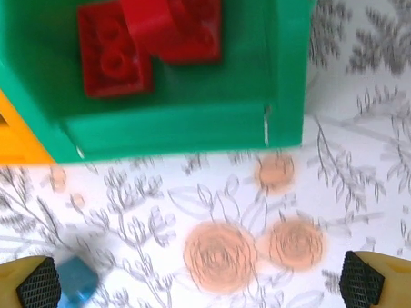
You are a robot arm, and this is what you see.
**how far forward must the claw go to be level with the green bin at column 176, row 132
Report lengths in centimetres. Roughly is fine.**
About 8 centimeters.

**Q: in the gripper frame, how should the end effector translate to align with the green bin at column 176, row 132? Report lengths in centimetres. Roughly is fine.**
1 centimeter to the left and 1 centimeter up.

